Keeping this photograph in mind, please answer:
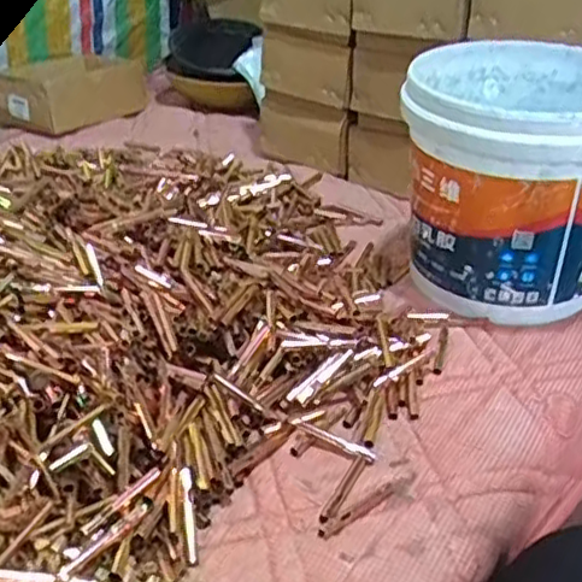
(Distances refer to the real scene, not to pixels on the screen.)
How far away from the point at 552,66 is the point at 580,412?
32.7 centimetres

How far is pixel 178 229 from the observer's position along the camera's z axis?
2.223 feet

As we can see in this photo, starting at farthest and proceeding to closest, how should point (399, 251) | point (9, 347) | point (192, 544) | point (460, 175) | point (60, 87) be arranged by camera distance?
point (60, 87), point (399, 251), point (460, 175), point (9, 347), point (192, 544)

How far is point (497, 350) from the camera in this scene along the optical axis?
0.619 m

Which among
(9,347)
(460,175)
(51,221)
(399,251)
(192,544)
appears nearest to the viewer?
(192,544)

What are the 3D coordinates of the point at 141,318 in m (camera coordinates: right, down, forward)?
(-0.113, 0.021, 0.571)

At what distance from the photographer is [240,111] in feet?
3.510

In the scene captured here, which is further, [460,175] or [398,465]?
[460,175]

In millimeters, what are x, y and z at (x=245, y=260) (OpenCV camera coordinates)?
(-41, -27, 682)

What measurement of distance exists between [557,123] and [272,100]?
45.4cm

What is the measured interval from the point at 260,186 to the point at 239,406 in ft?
1.167

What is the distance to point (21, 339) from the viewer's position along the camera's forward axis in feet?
1.698

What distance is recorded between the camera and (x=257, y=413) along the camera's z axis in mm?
543

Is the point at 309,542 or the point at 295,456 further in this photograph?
the point at 295,456

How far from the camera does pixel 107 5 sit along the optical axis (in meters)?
1.159

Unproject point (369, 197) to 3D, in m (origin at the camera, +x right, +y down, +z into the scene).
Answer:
(0.093, -0.111, 0.875)

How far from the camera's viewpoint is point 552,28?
2.319 ft

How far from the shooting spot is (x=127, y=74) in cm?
106.2

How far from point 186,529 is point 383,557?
4.74 inches

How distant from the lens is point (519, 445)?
523 millimetres

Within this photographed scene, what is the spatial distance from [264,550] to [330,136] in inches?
22.04

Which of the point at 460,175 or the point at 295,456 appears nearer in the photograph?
the point at 295,456

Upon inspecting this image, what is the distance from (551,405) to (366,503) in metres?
0.175
